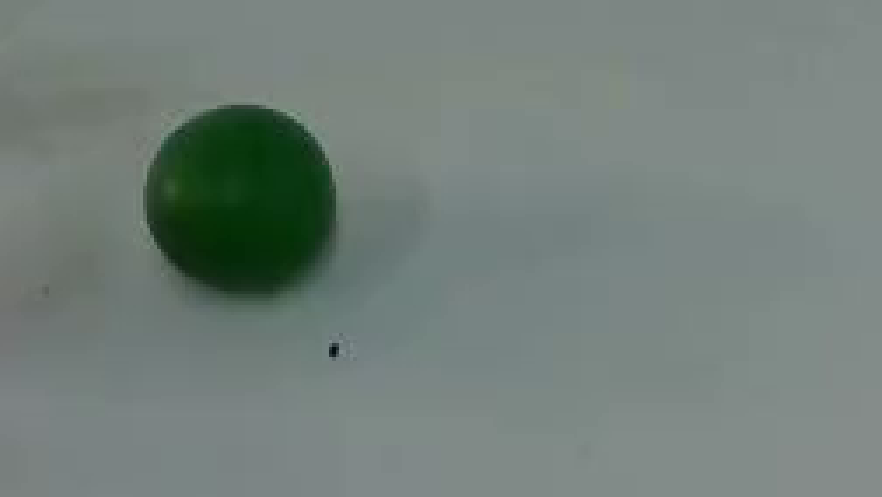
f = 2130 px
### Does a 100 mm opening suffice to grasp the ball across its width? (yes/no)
yes

